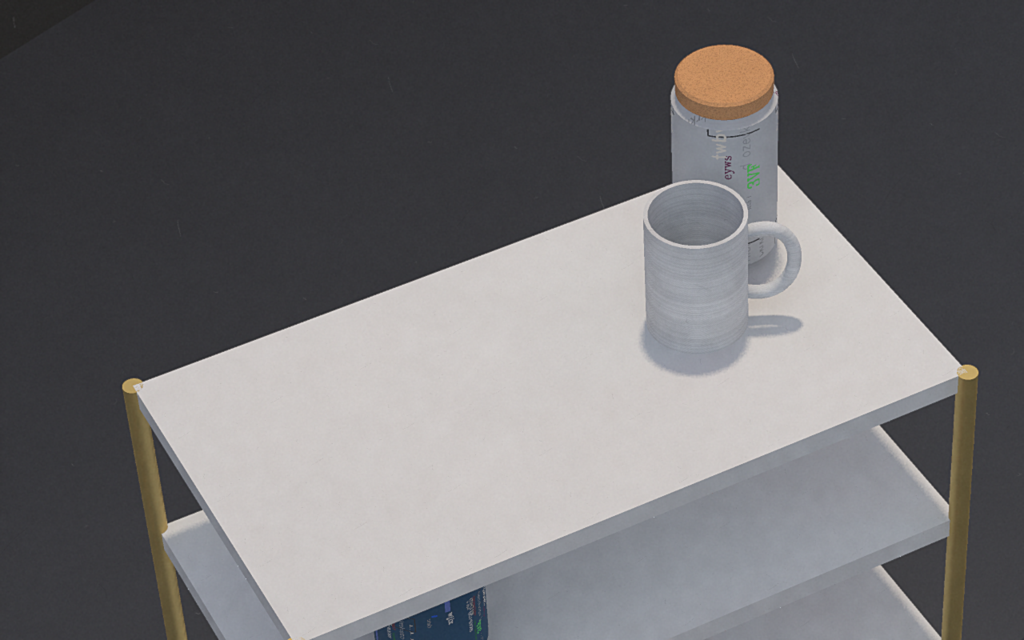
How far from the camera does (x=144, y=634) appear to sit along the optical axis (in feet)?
8.193

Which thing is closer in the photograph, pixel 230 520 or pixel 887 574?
pixel 230 520

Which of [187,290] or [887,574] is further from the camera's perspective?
[187,290]

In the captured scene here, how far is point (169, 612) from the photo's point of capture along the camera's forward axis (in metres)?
2.411

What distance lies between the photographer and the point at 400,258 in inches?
110.27

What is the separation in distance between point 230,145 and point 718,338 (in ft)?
2.599

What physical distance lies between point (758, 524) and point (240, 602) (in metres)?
0.369

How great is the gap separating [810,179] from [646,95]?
0.185 m

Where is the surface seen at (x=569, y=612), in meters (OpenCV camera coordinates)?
(0.040, 0.202, 2.281)

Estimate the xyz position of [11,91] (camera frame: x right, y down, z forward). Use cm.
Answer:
(-45.5, -20.7, 299.6)

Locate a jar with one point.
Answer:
[729, 130]

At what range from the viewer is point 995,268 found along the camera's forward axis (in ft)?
9.035

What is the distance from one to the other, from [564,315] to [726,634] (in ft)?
1.002

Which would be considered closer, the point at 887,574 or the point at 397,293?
the point at 397,293

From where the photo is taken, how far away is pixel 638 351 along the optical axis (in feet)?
7.436

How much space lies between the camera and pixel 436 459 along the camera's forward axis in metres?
2.199

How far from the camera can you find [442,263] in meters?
2.793

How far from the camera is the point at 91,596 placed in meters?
2.529
